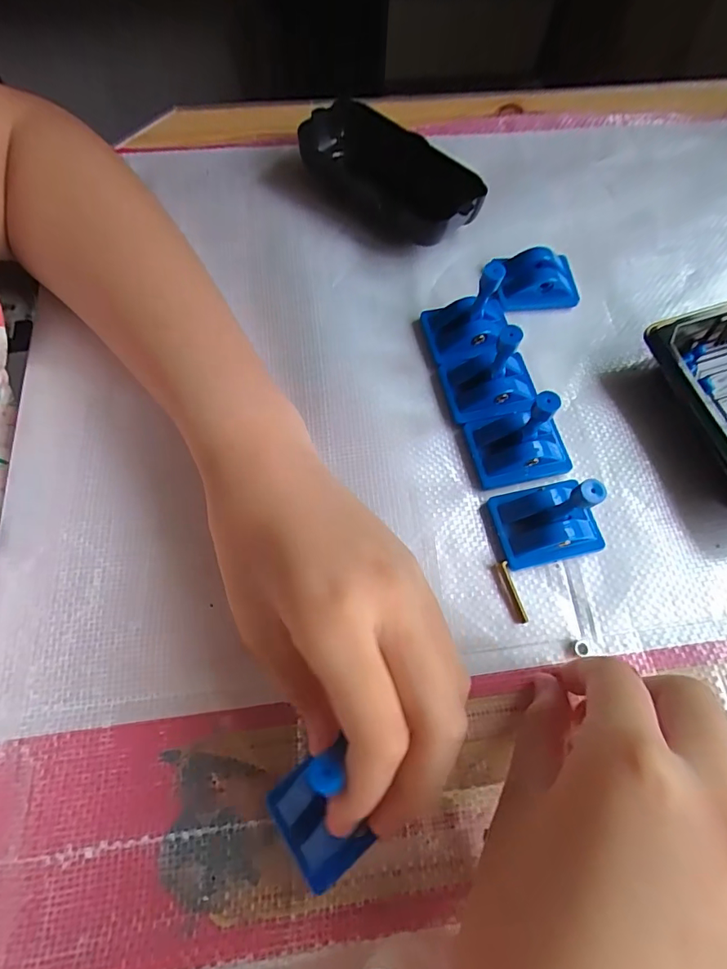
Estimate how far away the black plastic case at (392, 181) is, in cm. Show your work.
Endpoints: (304, 120), (464, 225)
Actual size ≈ 11.3 cm
Apparent size = √((464 - 304)² + (225 - 120)²) = 191 px
Focal length ≈ 470 px
Depth = focal length · actual size / apparent size = 470 · 11.3 / 191 = 27.8 cm
